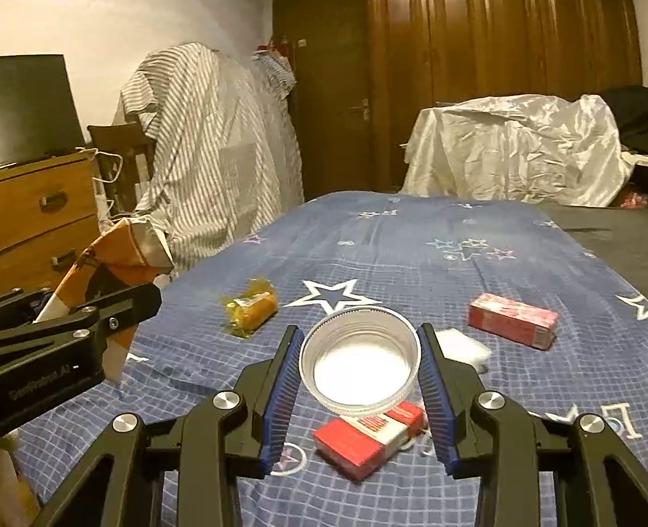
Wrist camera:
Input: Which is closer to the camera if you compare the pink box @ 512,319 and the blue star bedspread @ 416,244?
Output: the pink box
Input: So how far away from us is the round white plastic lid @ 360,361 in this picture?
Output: about 11.8 centimetres
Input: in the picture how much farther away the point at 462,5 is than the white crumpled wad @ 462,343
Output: about 119.6 centimetres
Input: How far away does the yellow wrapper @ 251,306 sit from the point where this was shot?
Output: about 49.1 centimetres
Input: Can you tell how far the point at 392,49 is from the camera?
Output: about 182.4 centimetres
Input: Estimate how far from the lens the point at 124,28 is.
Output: about 123.2 centimetres
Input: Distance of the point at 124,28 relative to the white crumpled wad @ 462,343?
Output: about 191.0 centimetres
